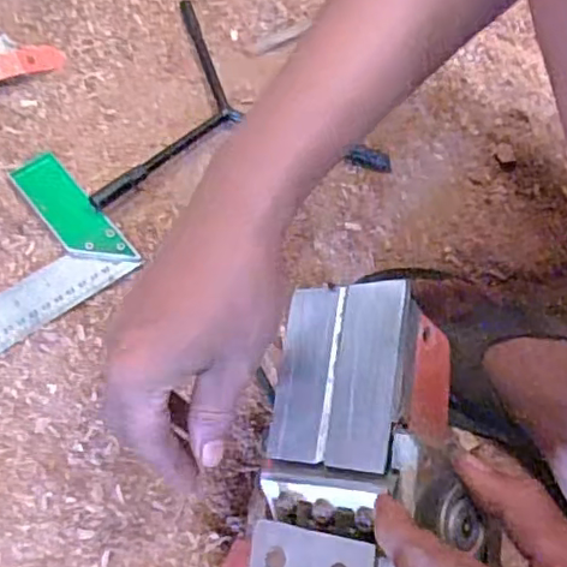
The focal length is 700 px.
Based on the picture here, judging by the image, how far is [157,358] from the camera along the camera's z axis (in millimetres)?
300

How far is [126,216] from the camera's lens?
0.561 metres

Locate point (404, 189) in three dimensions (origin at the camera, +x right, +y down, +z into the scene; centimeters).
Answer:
(10.3, -8.0, 60.6)

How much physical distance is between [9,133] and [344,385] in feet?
1.303

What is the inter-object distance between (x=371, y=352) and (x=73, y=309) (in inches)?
10.24

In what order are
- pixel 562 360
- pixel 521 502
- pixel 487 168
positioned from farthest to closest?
pixel 487 168 > pixel 562 360 > pixel 521 502

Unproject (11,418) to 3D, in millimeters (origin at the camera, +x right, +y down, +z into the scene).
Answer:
(-185, 92, 467)

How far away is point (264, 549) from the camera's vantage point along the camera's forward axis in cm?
35.4

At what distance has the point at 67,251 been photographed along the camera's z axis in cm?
53.0

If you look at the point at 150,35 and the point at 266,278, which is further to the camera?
the point at 150,35

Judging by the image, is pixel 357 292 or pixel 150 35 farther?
pixel 150 35

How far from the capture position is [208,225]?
0.971ft

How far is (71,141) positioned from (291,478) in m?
0.372

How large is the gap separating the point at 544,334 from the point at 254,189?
258 mm

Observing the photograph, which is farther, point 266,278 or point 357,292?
point 357,292

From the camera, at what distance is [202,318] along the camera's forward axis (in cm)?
30.3

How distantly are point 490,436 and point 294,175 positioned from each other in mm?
283

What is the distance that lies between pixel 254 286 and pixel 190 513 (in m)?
0.208

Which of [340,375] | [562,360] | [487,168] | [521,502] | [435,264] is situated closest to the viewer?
[521,502]

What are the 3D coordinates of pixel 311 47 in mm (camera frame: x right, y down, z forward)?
(12, -99, 297)

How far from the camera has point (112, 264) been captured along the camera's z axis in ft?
1.726

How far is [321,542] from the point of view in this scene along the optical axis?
1.083 feet

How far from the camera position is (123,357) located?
30.3 cm
